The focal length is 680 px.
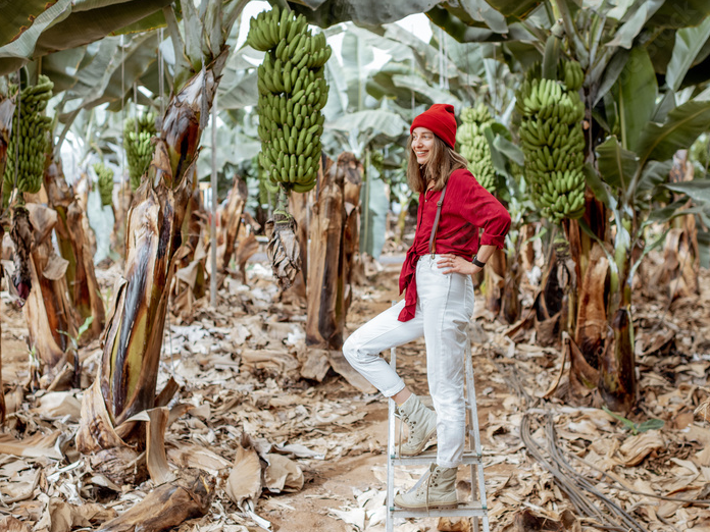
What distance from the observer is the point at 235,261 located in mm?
10311

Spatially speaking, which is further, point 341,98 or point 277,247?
point 341,98

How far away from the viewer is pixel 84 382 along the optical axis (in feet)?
15.7

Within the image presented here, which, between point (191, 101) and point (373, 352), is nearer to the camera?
point (373, 352)

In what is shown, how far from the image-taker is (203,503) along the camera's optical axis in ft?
10.2

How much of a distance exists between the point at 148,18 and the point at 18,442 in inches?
98.8

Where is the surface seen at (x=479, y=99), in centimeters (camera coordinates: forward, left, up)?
(774, -144, 192)

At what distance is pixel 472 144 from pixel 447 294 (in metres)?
4.14

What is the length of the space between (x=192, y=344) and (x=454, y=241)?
3955 millimetres

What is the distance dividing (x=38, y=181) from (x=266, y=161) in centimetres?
202

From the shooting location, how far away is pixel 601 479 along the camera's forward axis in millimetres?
3540

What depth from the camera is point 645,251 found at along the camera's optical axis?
15.2ft

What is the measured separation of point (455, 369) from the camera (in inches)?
101

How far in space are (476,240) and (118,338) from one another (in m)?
1.85

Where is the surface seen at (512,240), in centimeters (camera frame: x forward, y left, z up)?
(741, -173, 29)

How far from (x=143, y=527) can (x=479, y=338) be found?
431cm

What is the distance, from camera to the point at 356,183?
6.40 meters

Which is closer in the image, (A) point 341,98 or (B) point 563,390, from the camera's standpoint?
(B) point 563,390

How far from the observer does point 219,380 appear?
200 inches

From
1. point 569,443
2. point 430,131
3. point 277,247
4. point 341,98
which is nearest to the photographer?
point 430,131

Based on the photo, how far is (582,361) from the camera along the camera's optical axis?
4.54 metres

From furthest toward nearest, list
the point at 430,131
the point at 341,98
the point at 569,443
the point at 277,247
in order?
the point at 341,98 > the point at 569,443 > the point at 277,247 > the point at 430,131

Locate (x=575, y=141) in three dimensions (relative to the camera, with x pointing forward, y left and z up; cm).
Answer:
(415, -136, 77)
